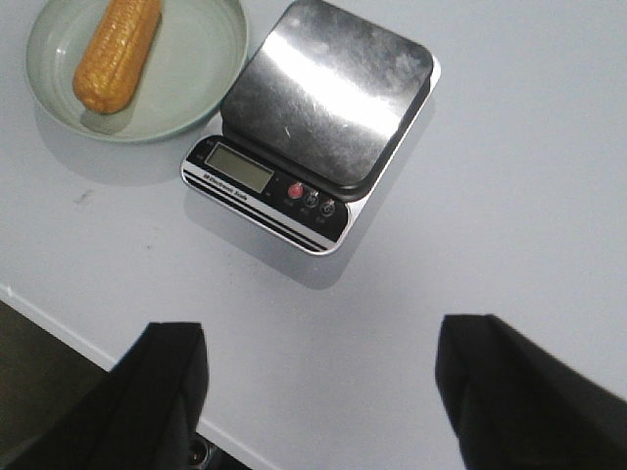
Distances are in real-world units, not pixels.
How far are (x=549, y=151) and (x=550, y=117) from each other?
3.3 cm

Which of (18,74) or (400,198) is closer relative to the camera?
(400,198)

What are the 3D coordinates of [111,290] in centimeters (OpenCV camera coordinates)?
(-15.6, 5.2, 37.9)

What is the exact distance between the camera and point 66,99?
0.429 meters

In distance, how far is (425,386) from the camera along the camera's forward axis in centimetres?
34.8

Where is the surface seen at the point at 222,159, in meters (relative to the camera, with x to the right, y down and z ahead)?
(-0.071, -0.052, 0.388)

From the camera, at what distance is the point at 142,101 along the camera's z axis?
1.404ft

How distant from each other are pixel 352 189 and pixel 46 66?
297 mm

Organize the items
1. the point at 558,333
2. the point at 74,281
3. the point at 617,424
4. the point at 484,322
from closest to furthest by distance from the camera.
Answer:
the point at 617,424, the point at 484,322, the point at 558,333, the point at 74,281

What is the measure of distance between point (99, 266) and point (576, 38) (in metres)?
0.463

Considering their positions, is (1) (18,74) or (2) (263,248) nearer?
(2) (263,248)

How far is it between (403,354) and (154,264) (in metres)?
0.205

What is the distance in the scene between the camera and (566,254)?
379mm

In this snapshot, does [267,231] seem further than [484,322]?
Yes

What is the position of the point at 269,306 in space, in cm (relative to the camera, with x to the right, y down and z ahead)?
(-3.1, 6.4, 37.1)

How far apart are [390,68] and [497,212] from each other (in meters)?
0.146

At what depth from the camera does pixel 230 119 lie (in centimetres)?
38.4

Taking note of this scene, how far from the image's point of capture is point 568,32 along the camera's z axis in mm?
449

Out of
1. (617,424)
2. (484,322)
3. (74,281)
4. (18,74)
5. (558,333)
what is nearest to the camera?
(617,424)

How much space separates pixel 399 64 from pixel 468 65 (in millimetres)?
84

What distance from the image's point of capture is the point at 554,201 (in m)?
0.394

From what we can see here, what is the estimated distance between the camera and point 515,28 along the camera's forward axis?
45.1cm

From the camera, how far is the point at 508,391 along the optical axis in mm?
86
